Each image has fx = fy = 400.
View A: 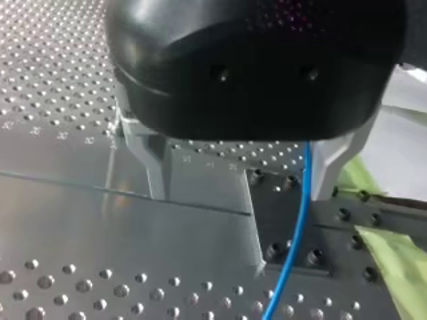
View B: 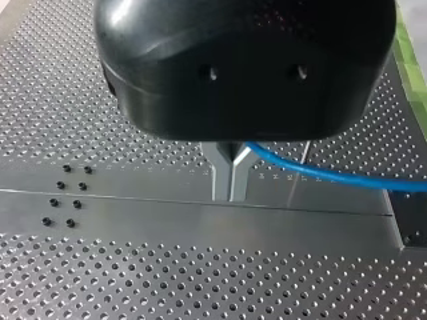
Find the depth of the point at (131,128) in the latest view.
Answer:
0.639 m
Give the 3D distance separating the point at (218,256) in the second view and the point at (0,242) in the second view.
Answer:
0.267 m
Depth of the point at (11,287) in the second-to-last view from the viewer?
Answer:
0.208 m
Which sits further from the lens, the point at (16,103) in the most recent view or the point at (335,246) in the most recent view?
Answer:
the point at (16,103) in the most recent view
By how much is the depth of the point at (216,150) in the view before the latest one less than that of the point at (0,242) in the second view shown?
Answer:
0.126 m
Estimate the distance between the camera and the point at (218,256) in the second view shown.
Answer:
0.490 m
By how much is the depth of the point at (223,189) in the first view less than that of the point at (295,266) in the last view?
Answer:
0.166 m
